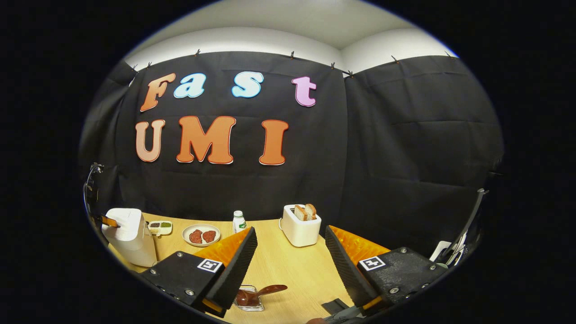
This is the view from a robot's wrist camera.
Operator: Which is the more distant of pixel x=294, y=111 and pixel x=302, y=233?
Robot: pixel x=294, y=111
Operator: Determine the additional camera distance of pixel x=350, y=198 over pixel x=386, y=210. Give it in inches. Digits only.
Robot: 10.3
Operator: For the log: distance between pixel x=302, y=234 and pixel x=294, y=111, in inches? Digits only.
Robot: 31.5
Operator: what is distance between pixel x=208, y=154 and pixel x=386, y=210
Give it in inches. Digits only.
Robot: 44.0
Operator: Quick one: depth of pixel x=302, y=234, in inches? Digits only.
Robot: 20.6
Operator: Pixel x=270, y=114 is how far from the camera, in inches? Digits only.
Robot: 33.0
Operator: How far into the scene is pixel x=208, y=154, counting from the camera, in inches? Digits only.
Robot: 29.5
